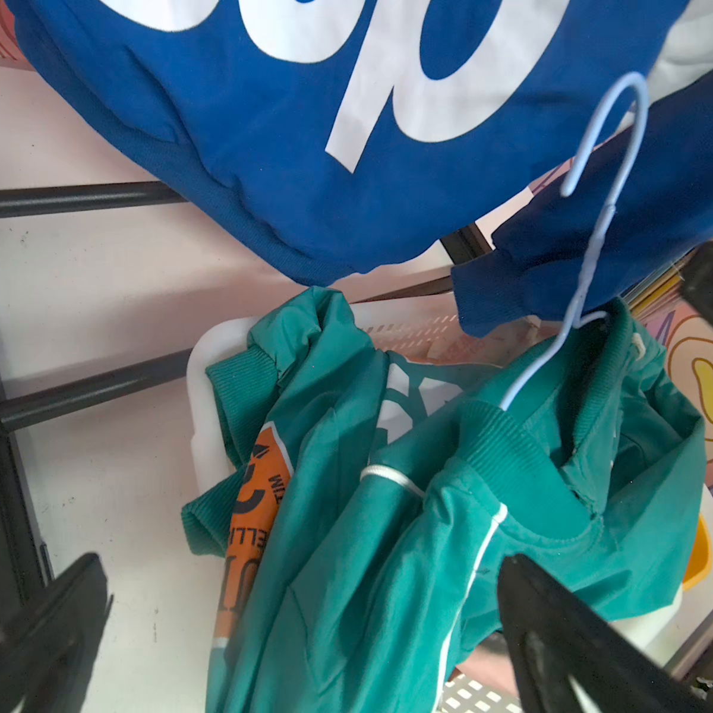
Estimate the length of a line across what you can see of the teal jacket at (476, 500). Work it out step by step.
True size: about 26.8 cm
Edge pixels: (195, 500), (699, 500)
Size in the image = 699 - 195 = 504 px
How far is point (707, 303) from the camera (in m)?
0.15
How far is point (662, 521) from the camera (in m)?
0.20
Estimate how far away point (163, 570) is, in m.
0.27
